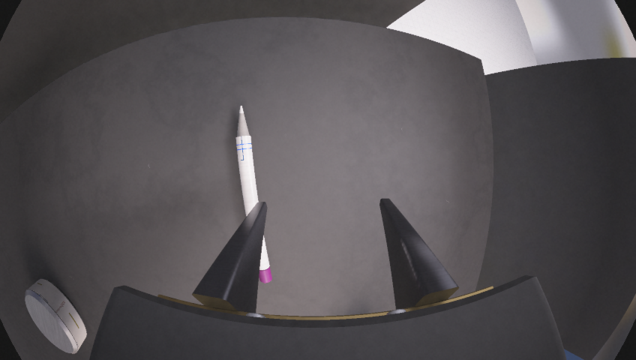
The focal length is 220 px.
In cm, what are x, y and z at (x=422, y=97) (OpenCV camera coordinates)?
(10.0, -8.0, 18.0)

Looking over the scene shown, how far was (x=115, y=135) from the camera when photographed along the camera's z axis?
104mm

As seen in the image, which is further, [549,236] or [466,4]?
[466,4]

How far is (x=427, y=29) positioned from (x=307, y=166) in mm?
1471

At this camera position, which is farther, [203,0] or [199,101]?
[203,0]

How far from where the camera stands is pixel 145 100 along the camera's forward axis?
4.30 inches

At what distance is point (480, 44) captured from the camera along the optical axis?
1233mm

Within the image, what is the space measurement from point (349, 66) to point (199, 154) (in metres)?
0.129

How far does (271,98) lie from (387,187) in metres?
0.117

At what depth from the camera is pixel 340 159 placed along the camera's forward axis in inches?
6.33

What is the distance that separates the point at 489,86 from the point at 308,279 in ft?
1.551

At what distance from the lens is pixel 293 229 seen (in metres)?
0.156

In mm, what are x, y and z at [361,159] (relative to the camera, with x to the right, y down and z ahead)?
(34, -16, 166)

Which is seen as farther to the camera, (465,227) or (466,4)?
(466,4)

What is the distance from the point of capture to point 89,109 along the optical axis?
9.1cm

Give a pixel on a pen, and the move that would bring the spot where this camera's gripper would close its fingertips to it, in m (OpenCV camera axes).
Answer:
(250, 185), offset (-0.046, -0.008, 0.030)

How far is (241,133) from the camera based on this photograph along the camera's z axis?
12.8 centimetres

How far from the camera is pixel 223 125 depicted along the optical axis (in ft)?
0.430
